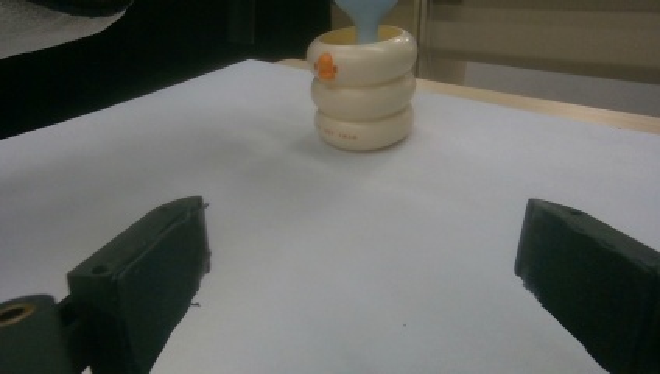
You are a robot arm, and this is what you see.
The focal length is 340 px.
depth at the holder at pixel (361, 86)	29.6cm
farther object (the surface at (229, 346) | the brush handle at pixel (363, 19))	the brush handle at pixel (363, 19)
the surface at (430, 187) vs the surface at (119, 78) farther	the surface at (119, 78)
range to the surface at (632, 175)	26.8cm
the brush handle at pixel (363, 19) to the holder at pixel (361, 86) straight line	6.1cm
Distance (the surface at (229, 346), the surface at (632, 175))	32.2cm
